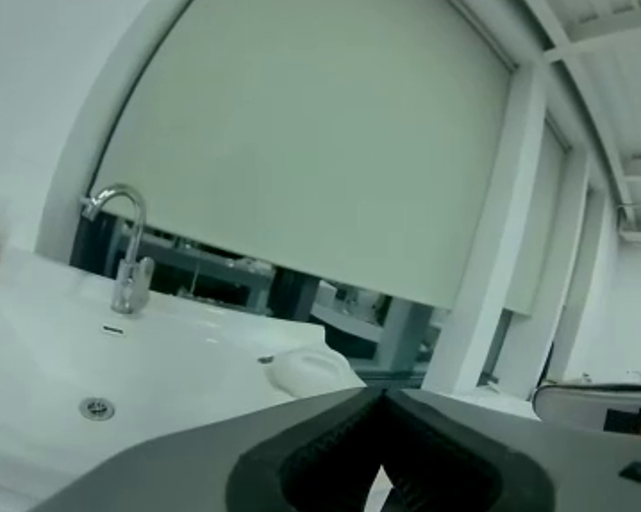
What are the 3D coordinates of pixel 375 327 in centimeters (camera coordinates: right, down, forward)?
(37.3, 49.8, 179.4)

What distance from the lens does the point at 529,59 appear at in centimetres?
113.9

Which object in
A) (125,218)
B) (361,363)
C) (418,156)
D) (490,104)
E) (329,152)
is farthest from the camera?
(361,363)

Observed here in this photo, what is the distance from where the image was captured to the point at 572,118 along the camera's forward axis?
1365mm

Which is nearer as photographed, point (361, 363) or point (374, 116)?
point (374, 116)

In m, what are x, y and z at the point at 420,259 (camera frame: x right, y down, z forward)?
(0.445, 0.016, 1.145)

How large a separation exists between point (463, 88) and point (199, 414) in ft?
5.201

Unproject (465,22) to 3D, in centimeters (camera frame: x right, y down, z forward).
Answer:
(72.2, -130.0, 104.7)

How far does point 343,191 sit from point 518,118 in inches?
46.96

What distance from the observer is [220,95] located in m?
0.757

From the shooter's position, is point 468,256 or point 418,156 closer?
point 418,156

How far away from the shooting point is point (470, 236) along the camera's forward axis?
1.260 m

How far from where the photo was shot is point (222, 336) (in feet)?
2.007

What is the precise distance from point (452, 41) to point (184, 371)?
5.492 ft

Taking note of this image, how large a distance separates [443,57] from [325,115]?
74.2cm

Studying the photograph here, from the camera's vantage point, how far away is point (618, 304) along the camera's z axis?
2246mm

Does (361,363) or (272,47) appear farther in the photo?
(361,363)

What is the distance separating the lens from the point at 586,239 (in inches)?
77.22

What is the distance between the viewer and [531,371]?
1.566 meters

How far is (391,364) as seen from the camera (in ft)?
5.155

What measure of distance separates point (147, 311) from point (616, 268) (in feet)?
15.735

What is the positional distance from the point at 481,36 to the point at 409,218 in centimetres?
122.5

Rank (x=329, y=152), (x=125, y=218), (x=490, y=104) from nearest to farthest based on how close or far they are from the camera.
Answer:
(x=125, y=218), (x=329, y=152), (x=490, y=104)
